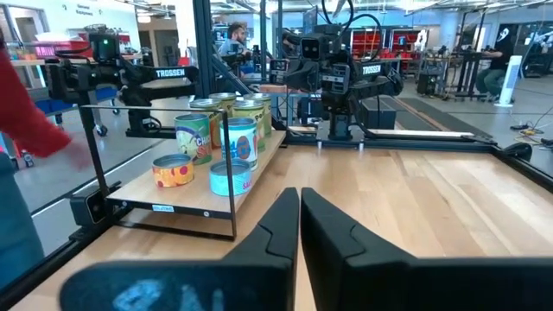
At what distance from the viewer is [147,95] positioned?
2.767 ft

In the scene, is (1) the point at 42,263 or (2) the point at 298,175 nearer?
(1) the point at 42,263

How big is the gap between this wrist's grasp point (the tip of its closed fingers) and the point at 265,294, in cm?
7.5

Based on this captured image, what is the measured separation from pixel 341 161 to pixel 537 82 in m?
6.219

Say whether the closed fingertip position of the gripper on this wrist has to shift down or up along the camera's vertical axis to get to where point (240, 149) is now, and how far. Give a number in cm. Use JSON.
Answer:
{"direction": "up", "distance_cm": 2.5}

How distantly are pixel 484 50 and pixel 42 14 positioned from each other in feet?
21.955

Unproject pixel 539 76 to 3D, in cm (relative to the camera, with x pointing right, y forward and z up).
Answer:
(458.0, 484.5, 134.8)

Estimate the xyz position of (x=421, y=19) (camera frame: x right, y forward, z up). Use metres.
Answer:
(2.384, 4.579, 2.215)

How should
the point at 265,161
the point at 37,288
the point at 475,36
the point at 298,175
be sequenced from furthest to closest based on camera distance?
1. the point at 475,36
2. the point at 298,175
3. the point at 265,161
4. the point at 37,288

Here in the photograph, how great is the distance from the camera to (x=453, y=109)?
4799mm

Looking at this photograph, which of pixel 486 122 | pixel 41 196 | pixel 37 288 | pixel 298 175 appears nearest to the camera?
pixel 37 288

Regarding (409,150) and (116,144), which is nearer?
(409,150)

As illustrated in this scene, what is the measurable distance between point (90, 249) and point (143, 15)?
14.738 feet

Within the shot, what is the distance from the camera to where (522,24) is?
14.611ft

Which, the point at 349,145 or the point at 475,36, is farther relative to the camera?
the point at 475,36

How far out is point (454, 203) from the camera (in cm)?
46.9

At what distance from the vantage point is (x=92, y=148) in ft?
1.269

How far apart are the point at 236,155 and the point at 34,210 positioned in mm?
2383

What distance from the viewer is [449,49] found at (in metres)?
4.681

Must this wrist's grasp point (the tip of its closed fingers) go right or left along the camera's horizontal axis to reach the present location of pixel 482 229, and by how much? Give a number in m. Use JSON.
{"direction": "right", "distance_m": 0.285}

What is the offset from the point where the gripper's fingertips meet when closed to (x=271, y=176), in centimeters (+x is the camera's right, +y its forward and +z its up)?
(-2.0, 46.8, -2.8)

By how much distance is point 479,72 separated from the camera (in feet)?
16.536

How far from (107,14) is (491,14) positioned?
19.290ft

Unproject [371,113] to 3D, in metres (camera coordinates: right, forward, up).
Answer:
(0.875, 2.567, 0.370)

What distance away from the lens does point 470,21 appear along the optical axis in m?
4.534

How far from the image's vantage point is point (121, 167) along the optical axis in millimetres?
2811

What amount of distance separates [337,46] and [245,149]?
0.315 metres
